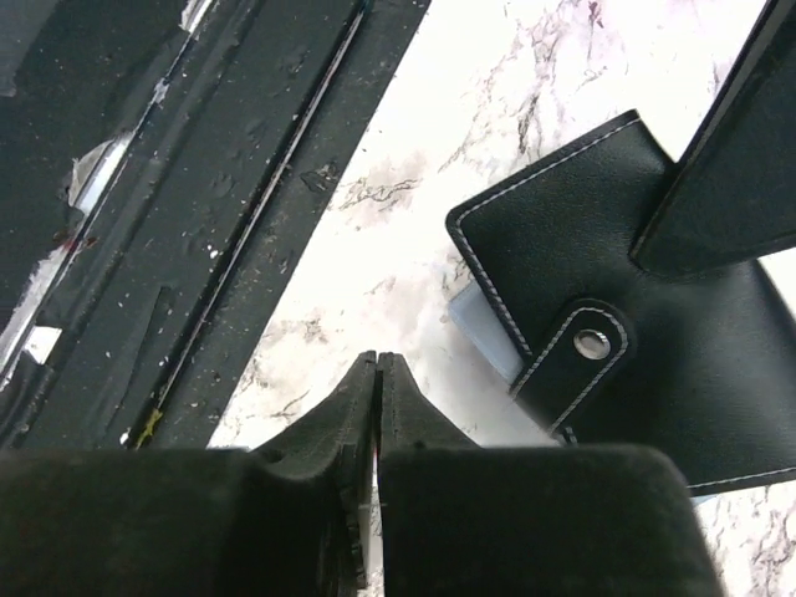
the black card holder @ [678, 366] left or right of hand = Right.
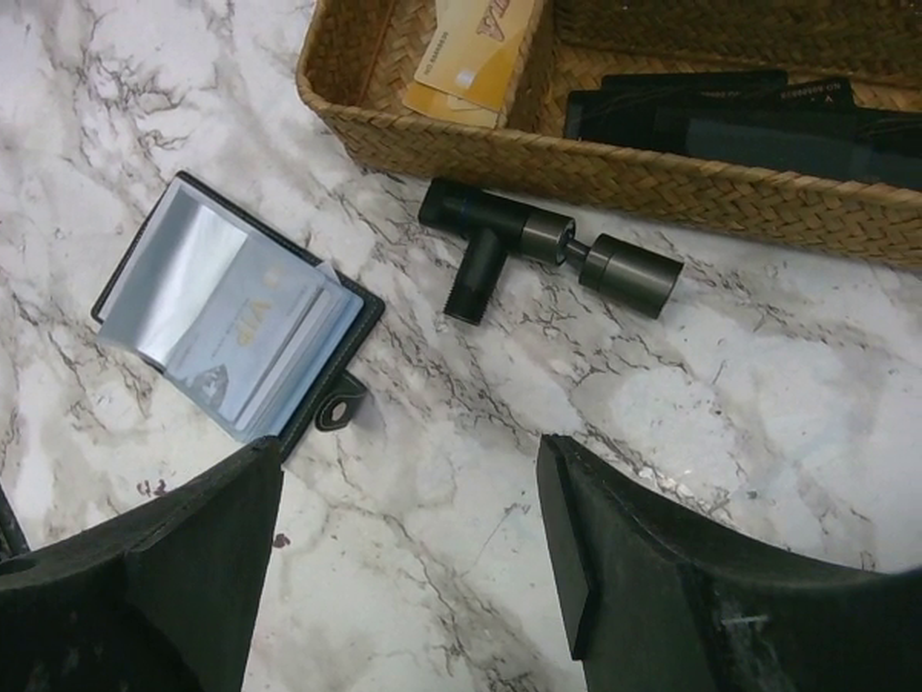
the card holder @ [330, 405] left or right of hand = Left.
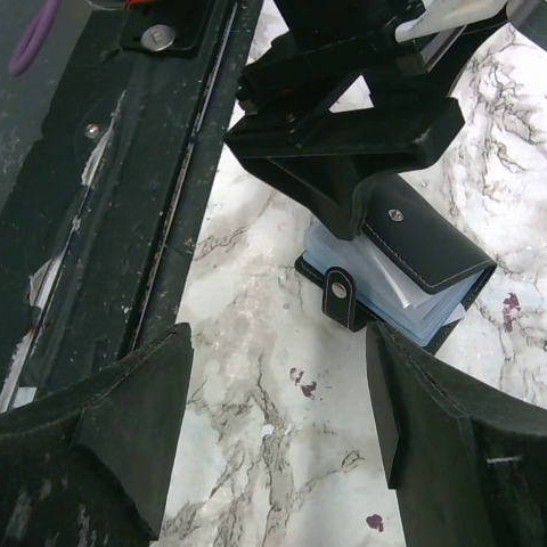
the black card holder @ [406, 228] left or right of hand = Right.
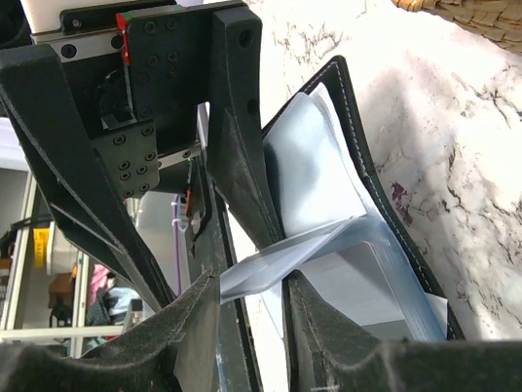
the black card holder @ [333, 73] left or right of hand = Right.
